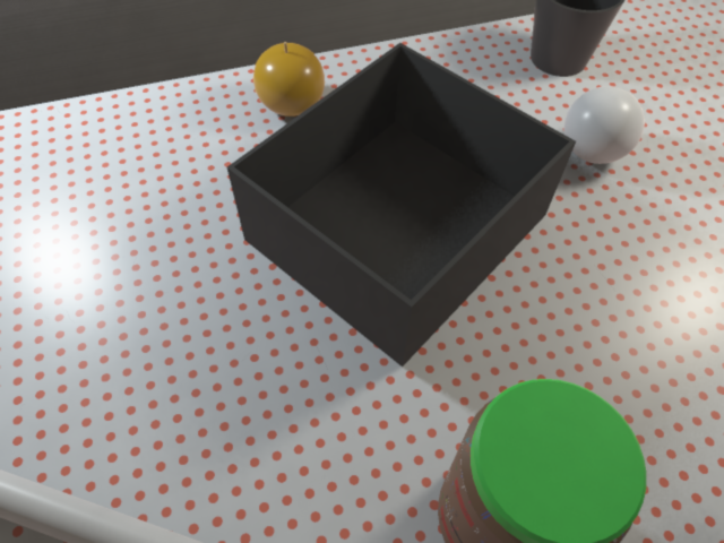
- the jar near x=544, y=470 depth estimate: 29.0 centimeters
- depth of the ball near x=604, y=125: 52.2 centimeters
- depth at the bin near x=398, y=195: 54.6 centimeters
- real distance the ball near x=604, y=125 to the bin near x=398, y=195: 18.2 centimeters
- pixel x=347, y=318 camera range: 47.1 centimeters
